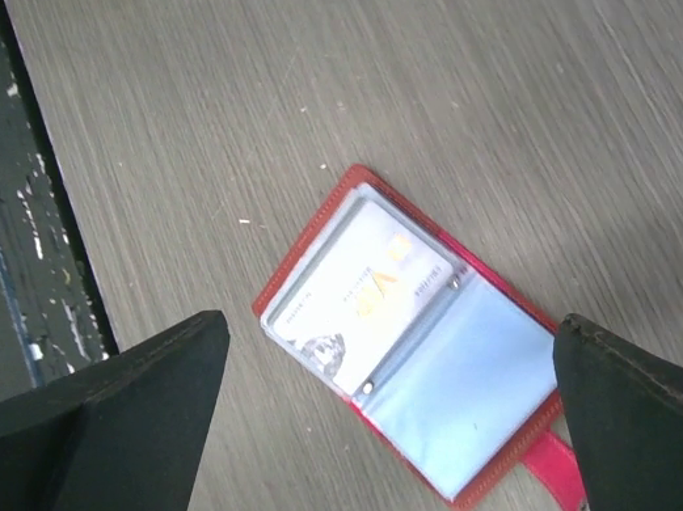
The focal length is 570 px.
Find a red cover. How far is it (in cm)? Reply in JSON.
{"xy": [552, 465], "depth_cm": 26.8}
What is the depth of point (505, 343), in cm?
27.0
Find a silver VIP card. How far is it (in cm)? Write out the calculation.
Position in the image: (378, 273)
Opposite edges: (305, 358), (410, 230)
Span in the image = √((410 - 305)² + (358 - 230)²) = 166 px
Actual span ≈ 8.5 cm
Depth = focal length × actual span / span in the image = 570 × 8.5 / 166 = 29.2 cm
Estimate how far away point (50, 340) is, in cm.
37.1
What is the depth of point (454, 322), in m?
0.278
